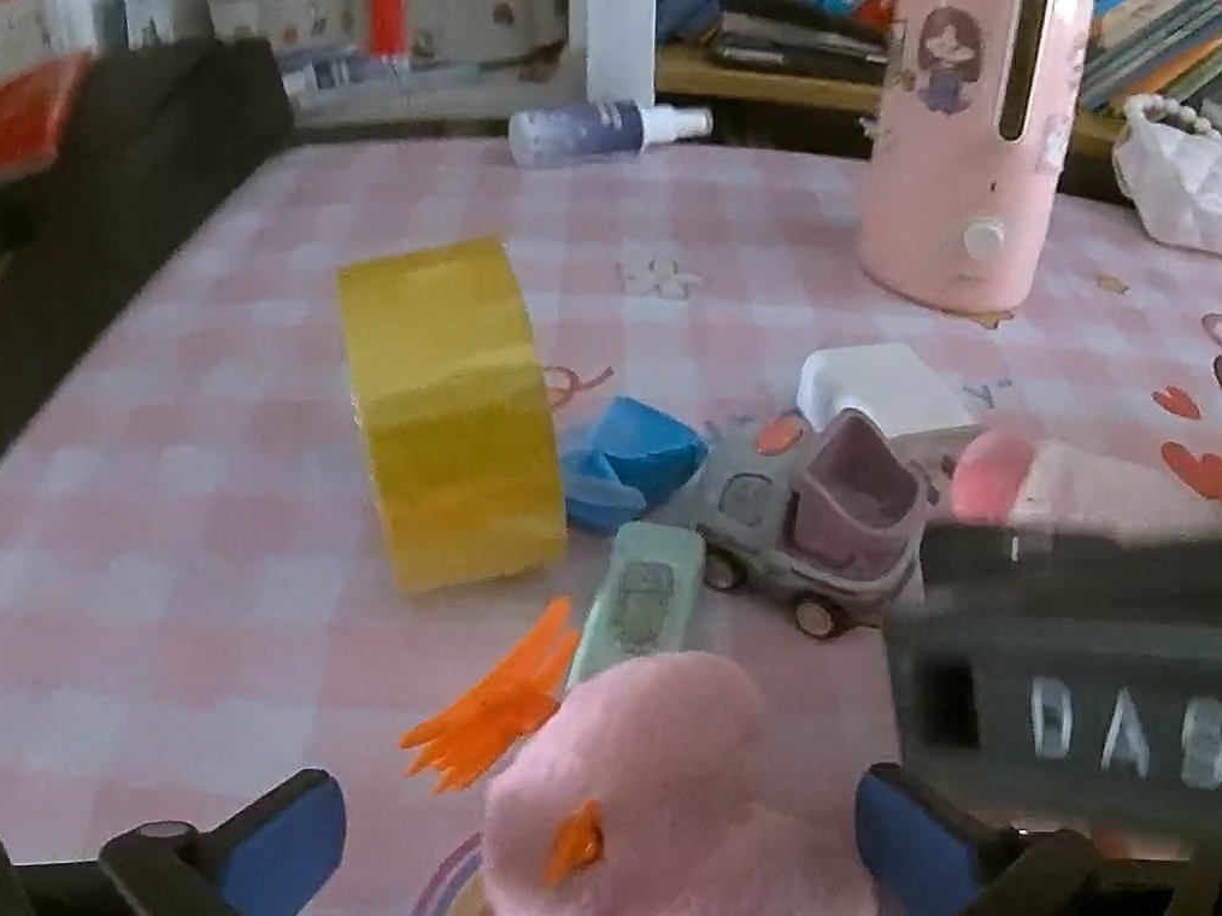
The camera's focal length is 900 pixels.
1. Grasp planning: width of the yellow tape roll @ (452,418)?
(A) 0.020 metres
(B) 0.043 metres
B
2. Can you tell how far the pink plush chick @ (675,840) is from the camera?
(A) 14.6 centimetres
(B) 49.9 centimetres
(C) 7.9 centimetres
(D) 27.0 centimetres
A
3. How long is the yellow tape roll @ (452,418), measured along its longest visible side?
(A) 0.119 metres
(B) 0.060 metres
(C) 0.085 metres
C
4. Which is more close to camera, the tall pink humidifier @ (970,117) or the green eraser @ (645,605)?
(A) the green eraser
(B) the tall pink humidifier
A
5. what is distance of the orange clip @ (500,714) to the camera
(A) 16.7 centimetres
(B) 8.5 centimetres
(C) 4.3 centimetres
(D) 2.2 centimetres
A
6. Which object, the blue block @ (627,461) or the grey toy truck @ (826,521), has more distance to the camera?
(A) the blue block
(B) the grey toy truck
A
